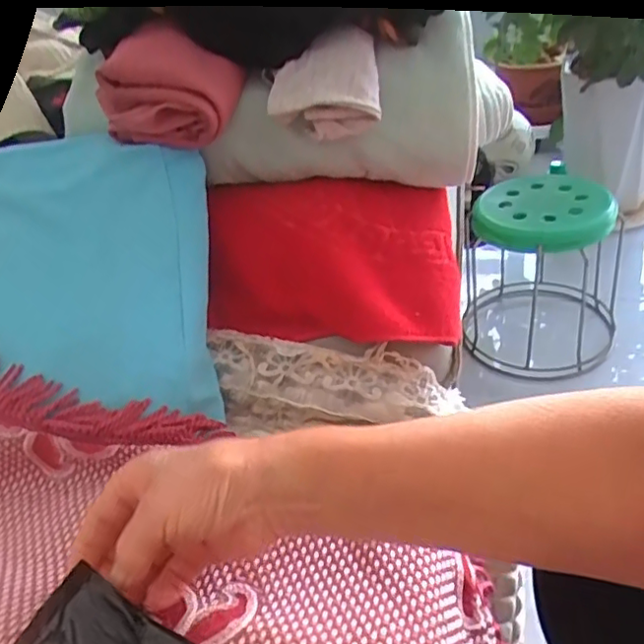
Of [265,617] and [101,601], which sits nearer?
[101,601]

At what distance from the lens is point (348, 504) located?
0.318 meters

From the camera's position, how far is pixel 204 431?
0.453 m

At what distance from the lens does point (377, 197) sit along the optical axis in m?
0.503

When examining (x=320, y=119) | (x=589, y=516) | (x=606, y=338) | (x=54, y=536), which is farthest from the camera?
(x=606, y=338)

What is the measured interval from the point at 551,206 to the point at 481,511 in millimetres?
803

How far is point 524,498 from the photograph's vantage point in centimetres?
28.8

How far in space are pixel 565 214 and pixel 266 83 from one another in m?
0.651

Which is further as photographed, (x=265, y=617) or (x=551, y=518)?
(x=265, y=617)

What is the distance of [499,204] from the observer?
41.94 inches

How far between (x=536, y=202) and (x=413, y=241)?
63.1cm

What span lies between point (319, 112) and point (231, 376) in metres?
0.217

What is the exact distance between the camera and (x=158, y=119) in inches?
17.43

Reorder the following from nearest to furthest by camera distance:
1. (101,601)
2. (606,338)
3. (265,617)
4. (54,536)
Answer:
(101,601)
(265,617)
(54,536)
(606,338)

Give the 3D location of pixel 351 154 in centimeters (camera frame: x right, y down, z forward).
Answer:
(2.3, -13.3, 48.2)

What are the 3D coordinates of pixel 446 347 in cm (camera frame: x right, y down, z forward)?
(9.7, 2.0, 47.5)

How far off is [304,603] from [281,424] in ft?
0.533

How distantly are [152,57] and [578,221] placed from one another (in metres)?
0.776

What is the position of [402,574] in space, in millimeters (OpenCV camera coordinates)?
(49, 155, 373)

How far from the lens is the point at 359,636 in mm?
340

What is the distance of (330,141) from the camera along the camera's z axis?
47.3 centimetres

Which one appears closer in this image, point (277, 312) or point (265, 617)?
point (265, 617)

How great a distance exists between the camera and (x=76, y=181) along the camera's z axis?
461 millimetres
